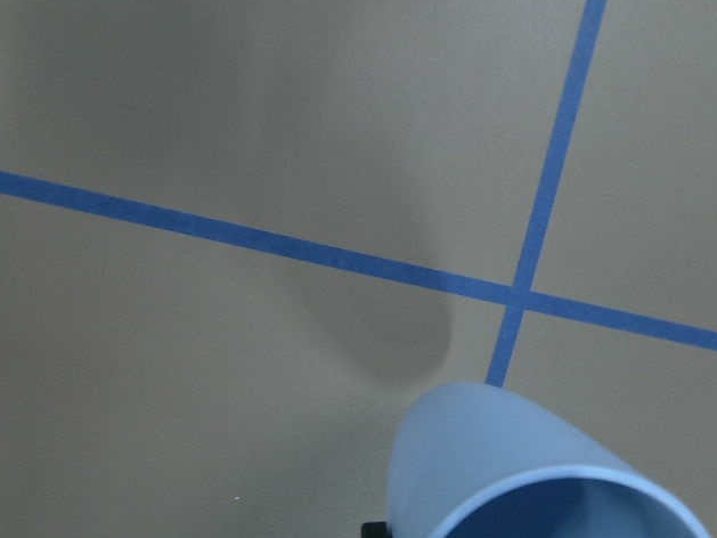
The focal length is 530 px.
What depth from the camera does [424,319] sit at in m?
0.27

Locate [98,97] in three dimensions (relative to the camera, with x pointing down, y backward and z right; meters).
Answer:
(-0.076, -0.235, -0.116)

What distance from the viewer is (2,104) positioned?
0.23 meters

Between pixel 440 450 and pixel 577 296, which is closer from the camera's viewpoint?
pixel 440 450

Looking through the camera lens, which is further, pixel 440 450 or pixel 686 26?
pixel 686 26

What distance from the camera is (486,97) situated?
0.831ft

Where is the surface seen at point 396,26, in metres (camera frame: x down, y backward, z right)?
(-0.111, -0.244, 0.017)

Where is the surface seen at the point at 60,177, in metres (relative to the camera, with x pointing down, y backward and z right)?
(-0.042, -0.239, -0.134)

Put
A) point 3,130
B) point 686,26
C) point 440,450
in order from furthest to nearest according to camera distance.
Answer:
point 686,26 → point 3,130 → point 440,450

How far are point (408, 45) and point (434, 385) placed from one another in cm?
16.7

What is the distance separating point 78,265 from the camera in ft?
0.81

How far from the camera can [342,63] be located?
0.801 ft

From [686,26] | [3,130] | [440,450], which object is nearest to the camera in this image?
[440,450]

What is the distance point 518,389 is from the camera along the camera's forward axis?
0.28m

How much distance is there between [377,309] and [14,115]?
0.19m

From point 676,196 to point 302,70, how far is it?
7.78 inches

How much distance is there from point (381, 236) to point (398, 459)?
0.350 feet

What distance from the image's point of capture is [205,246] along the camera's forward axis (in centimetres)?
25.0

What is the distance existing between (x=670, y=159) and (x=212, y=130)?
226 mm

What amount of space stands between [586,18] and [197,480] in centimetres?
29.6

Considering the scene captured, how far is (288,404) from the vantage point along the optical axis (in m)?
0.27

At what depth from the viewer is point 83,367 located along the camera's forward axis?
0.25m

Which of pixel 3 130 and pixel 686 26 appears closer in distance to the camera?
pixel 3 130
